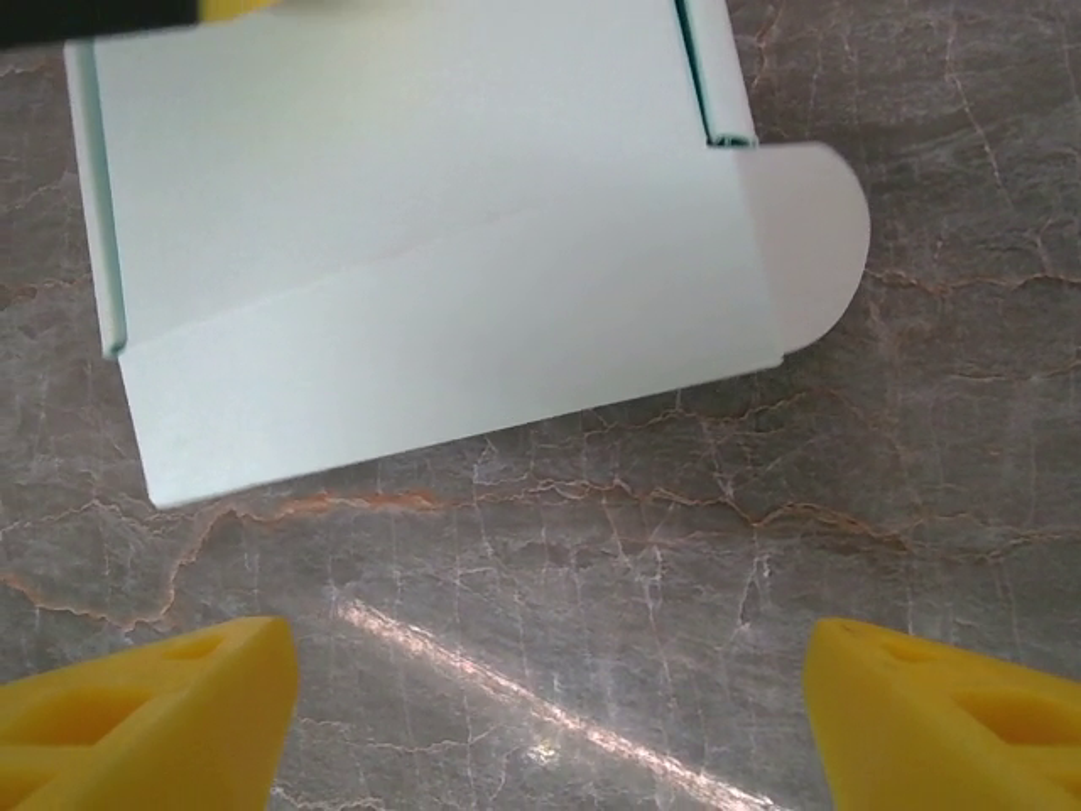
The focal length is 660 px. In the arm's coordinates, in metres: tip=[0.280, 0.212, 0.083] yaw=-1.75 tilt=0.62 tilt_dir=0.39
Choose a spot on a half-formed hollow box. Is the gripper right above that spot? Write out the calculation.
Half-formed hollow box: pixel (392, 227)
Where the gripper would land: (650, 564)
Error right in the picture ~ -0.043 m
Error up in the picture ~ 0.073 m
Picture right, in the arm's axes = (cos(yaw), sin(yaw)) = (cos(-1.75), sin(-1.75)) = (-0.178, -0.984)
Picture up, in the arm's axes = (-sin(yaw), cos(yaw)) = (0.984, -0.178)
Move = error right * picture right + error up * picture up = -0.043 * (-0.178, -0.984) + 0.073 * (0.984, -0.178) = (0.079, 0.029) m
New position = tip + move = (0.280, 0.212) + (0.079, 0.029) = (0.359, 0.241) m
Distance to move = sqrt(0.079**2 + 0.029**2) = 0.084 m
Lined up (within 0.02 m)? 0.084 >= 0.02, so no
